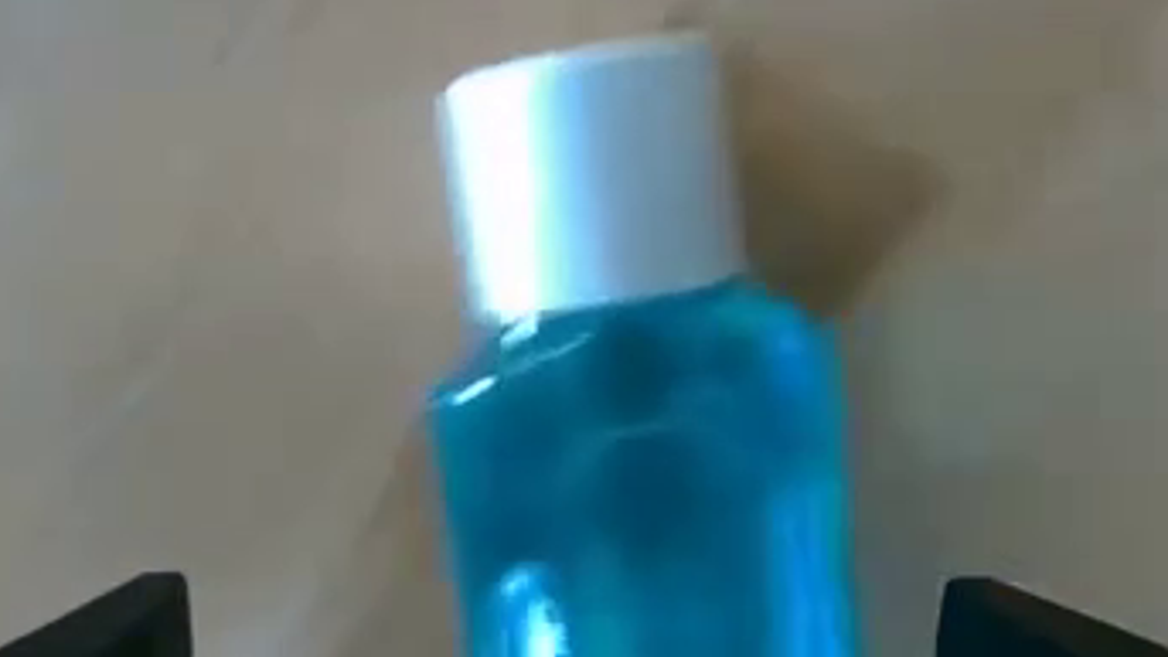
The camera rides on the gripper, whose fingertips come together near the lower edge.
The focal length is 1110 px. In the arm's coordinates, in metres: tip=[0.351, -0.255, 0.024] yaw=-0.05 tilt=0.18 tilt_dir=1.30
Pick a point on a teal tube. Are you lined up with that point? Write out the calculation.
Teal tube: at (645, 556)
Where the gripper would land: (555, 635)
Gap right in the image ≈ 0.006 m
Gap up in the image ≈ 0.011 m
Image right, in the arm's axes = (cos(yaw), sin(yaw)) = (cos(-0.05), sin(-0.05)) = (0.999, -0.050)
Image up, in the arm's axes = (-sin(yaw), cos(yaw)) = (0.050, 0.999)
Move = gap right × image right + gap up × image up = 0.006 × (0.999, -0.050) + 0.011 × (0.050, 0.999) = (0.007, 0.011) m
Goal = tip + move = (0.351, -0.255) + (0.007, 0.011) = (0.358, -0.244) m
Distance to move = √(0.007² + 0.011²) = 0.013 m
Lined up (within 0.02 m)? 0.013 < 0.02, so yes
